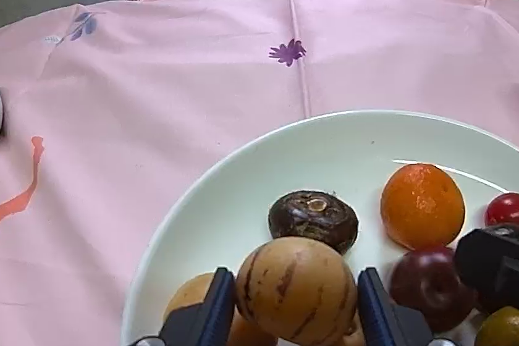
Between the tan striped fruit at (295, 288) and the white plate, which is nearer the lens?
Looking at the white plate and the tan striped fruit at (295, 288), what sits nearer the lens is the tan striped fruit.

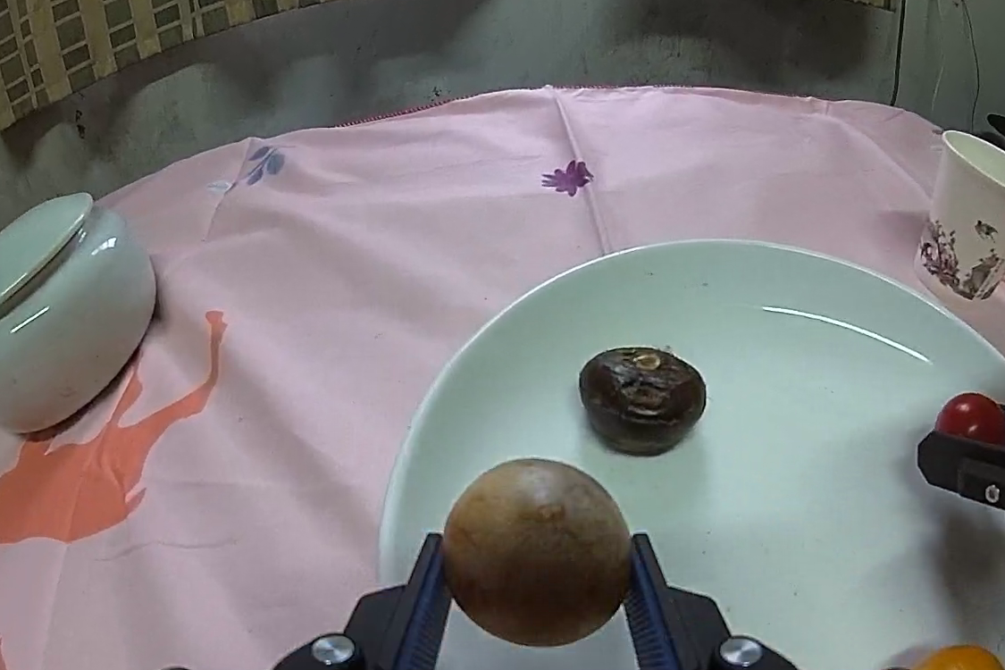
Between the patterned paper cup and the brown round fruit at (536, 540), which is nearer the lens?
Looking at the brown round fruit at (536, 540) and the patterned paper cup, what sits nearer the lens is the brown round fruit.

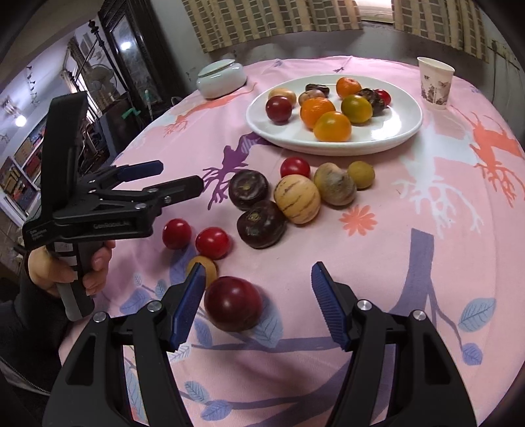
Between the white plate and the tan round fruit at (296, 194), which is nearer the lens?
Looking at the tan round fruit at (296, 194) and the white plate, what sits nearer the lens is the tan round fruit.

